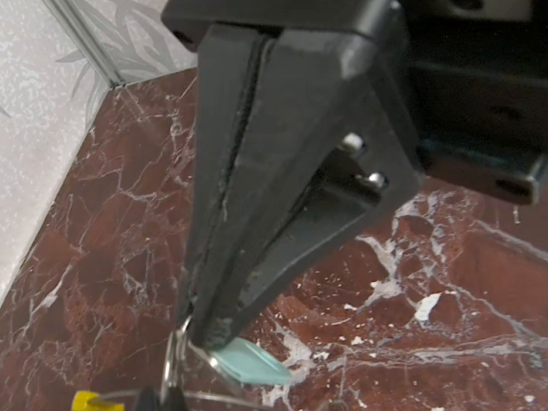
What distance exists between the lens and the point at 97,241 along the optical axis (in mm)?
537

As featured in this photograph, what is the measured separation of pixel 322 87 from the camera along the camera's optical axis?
8.6 centimetres

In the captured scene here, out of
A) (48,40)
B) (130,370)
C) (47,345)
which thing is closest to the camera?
(130,370)

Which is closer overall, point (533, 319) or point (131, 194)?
point (533, 319)

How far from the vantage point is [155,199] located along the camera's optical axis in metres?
0.547

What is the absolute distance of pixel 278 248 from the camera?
0.408 feet

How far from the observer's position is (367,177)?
0.389ft

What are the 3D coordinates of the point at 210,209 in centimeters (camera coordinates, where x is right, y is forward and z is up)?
(-1.7, 10.3, -0.1)

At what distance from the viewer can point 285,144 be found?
0.091 meters

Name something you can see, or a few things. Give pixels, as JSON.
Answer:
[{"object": "pale-green key", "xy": [250, 364]}]

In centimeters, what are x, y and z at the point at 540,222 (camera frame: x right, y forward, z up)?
(20.4, 39.3, -1.1)

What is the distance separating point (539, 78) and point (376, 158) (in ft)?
0.110

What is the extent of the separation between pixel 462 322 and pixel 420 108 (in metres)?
0.290

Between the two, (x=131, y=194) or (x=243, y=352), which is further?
(x=131, y=194)

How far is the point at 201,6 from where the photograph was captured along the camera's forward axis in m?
0.110

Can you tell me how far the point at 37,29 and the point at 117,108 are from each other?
0.679ft

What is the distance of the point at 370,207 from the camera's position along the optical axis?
0.416 feet

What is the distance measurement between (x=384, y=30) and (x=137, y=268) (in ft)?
1.514
